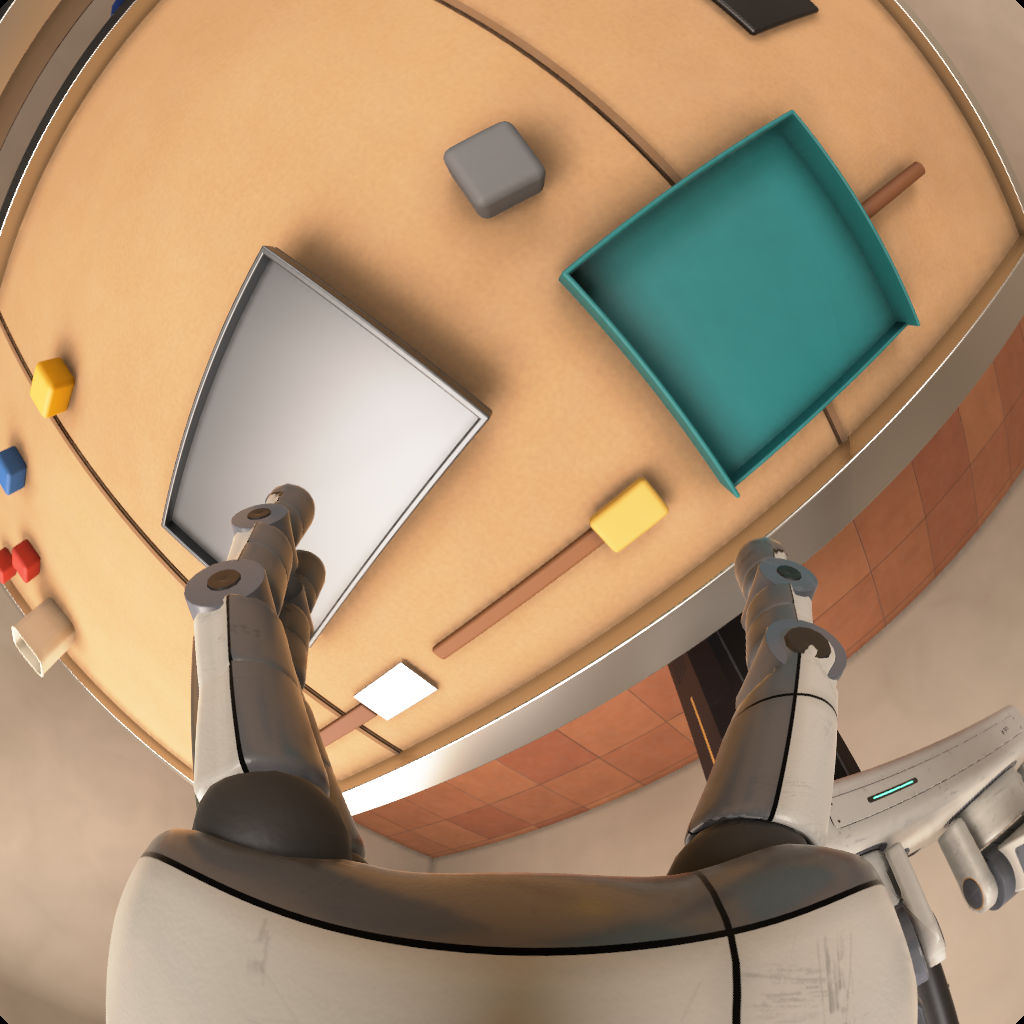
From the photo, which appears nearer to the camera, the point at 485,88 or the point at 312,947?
the point at 312,947

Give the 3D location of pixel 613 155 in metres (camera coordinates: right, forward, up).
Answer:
(0.077, 0.246, 0.272)

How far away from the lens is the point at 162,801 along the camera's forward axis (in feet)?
4.177

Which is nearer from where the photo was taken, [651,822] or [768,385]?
[768,385]

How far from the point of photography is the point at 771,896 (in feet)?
0.074

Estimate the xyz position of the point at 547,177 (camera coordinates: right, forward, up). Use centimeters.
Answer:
(2.7, 25.7, 25.1)

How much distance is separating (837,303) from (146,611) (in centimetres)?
88.1

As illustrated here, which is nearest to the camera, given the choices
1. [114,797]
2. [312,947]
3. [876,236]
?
[312,947]

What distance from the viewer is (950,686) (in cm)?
93.3

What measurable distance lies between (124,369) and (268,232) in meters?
0.231

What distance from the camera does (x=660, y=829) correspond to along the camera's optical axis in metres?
1.503

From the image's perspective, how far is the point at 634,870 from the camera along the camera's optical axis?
1406 millimetres

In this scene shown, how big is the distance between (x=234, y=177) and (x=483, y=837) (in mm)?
2838

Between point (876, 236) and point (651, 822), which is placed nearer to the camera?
point (876, 236)

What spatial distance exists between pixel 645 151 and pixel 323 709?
2.246ft

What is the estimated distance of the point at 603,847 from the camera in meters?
1.614

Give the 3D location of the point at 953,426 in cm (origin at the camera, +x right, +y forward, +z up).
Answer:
(166.2, 99.8, 32.2)

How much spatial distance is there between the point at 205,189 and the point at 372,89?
177 millimetres

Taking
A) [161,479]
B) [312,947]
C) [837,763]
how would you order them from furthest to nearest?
[837,763] > [161,479] > [312,947]

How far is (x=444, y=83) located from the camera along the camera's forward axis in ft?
0.724

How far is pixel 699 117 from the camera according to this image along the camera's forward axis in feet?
0.731

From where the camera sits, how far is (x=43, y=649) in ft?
1.323

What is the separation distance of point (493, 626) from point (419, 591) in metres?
0.081
